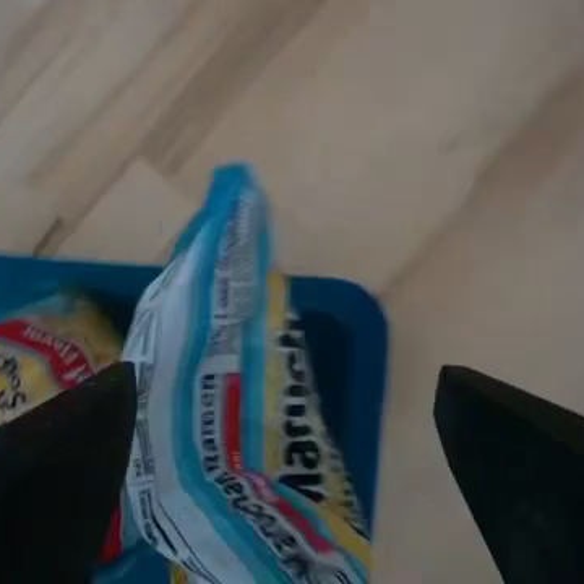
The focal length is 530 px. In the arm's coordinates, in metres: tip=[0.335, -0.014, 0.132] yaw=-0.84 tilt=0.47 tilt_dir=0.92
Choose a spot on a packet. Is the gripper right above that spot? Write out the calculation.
Packet: at (205, 365)
Spot straight below the gripper: (294, 370)
Error right in the image ≈ -0.022 m
Error up in the image ≈ 0.004 m
Image right, in the arm's axes = (cos(yaw), sin(yaw)) = (cos(-0.84), sin(-0.84)) = (0.667, -0.745)
Image up, in the arm's axes = (-sin(yaw), cos(yaw)) = (0.745, 0.667)
Move = error right × image right + error up × image up = -0.022 × (0.667, -0.745) + 0.004 × (0.745, 0.667) = (-0.012, 0.019) m
Target = tip + move = (0.335, -0.014) + (-0.012, 0.019) = (0.323, 0.005) m
Length of the move = √((-0.012)² + 0.019²) = 0.022 m
Lined up (within 0.02 m)? 0.022 ≥ 0.02, so no
